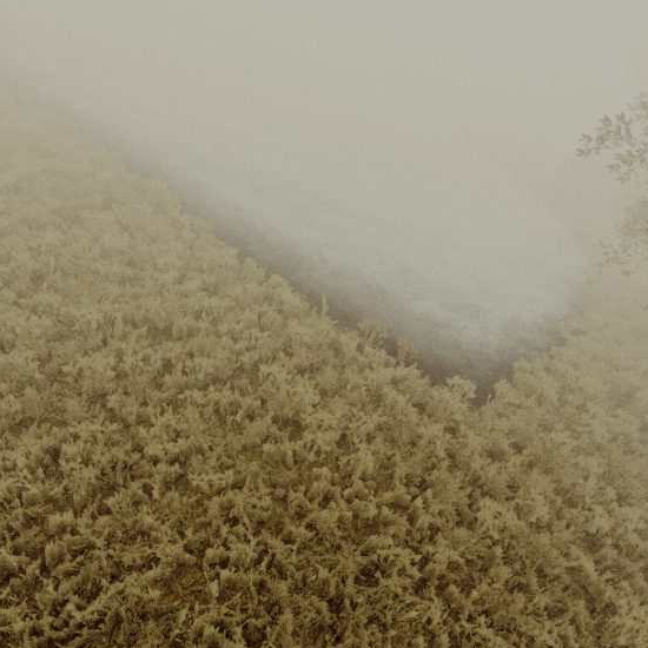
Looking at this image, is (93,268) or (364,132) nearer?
(93,268)

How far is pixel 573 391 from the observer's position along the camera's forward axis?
852 centimetres

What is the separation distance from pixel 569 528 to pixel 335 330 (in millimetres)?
5472

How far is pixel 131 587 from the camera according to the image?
373 cm

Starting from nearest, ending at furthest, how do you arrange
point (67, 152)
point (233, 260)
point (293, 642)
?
point (293, 642) < point (233, 260) < point (67, 152)

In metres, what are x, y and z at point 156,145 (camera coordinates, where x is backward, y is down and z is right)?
(-15.59, -7.17, -6.72)

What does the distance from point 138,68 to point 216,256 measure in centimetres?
2809

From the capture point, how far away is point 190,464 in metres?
5.25

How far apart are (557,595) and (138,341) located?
7470mm

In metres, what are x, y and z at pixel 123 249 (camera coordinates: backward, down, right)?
(-8.45, -1.63, -4.37)

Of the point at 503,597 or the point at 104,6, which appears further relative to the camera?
the point at 104,6

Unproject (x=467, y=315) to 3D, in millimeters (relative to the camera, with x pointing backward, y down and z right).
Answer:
(-10681, -251, 4128)

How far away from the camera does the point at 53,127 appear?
538 inches

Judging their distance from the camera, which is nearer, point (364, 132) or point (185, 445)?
point (185, 445)

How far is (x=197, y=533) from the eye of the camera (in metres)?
4.26

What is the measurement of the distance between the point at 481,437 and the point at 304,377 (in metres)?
3.20

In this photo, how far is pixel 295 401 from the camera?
19.4 ft

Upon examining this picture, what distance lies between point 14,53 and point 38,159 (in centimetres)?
1792

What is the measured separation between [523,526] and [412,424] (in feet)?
6.60

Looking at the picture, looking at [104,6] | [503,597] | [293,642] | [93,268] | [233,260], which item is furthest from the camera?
[104,6]

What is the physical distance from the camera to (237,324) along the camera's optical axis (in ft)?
25.3

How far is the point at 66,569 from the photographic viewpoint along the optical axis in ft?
12.7
